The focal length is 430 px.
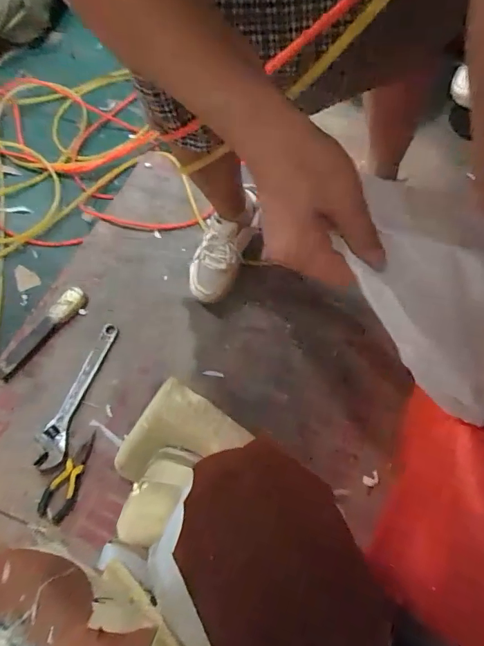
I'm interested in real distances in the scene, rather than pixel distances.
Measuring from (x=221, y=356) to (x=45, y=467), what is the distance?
359 millimetres

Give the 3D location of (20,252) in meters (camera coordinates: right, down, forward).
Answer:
(-0.534, -0.171, 1.027)

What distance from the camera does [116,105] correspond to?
1.190 metres

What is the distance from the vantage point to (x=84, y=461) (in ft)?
2.464

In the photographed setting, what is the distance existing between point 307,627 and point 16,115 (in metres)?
1.338

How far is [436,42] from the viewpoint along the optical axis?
501 mm

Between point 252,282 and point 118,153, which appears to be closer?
point 252,282

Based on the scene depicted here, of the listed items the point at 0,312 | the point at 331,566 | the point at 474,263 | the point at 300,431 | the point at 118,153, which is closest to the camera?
the point at 474,263

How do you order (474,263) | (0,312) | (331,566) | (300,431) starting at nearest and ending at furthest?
(474,263), (331,566), (300,431), (0,312)

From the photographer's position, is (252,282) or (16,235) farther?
(16,235)

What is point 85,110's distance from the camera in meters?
1.166

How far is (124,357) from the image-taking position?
814mm

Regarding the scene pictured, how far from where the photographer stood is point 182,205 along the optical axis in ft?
3.018

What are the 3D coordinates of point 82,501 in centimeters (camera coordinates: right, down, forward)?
(-27.3, 30.6, 72.9)

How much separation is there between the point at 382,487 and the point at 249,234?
527 millimetres

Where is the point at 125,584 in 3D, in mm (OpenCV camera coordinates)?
(-123, 275, 448)

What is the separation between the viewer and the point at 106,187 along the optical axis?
1.081 meters

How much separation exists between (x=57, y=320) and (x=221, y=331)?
1.043 feet

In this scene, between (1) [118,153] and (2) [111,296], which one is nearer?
(2) [111,296]

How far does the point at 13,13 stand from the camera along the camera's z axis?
4.004 feet

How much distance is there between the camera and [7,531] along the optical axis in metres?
0.704

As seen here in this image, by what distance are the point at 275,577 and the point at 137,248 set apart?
0.673 meters

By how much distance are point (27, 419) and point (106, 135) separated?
0.787m
